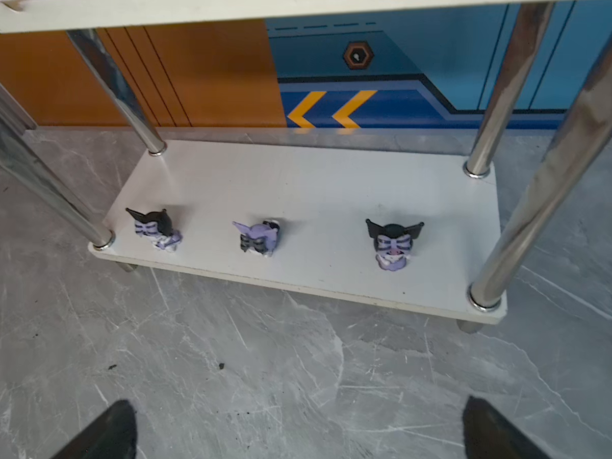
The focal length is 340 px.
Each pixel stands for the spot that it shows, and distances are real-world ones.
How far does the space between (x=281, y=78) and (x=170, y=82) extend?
0.211 metres

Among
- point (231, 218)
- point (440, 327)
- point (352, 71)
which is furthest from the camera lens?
point (352, 71)

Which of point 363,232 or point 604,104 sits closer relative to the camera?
point 604,104

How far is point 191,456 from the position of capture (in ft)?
1.197

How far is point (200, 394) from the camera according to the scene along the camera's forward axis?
39.6 centimetres

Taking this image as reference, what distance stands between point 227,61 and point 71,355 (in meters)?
0.464

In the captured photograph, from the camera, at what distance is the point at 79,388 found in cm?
42.0

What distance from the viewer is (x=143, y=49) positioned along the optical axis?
1.870 feet

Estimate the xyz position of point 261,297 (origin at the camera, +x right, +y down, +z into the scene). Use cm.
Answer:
(-5.9, 8.2, 45.0)

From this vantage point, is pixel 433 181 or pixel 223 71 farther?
pixel 223 71

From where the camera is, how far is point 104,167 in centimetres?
63.3

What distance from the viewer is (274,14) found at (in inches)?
5.81

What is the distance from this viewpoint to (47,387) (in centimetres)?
42.6

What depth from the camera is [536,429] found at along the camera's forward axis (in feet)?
1.105

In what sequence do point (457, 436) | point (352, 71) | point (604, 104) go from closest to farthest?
point (604, 104)
point (457, 436)
point (352, 71)

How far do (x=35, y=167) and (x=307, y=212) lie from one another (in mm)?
296

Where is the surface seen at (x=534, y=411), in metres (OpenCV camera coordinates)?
(0.223, 0.166, 0.345)

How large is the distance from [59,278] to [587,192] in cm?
75.5

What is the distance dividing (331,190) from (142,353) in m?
0.308

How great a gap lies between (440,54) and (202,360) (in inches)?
19.92

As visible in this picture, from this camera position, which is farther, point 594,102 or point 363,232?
point 363,232

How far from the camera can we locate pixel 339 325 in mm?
415

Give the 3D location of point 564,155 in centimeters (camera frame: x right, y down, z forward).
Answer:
(14.1, -3.8, 19.0)
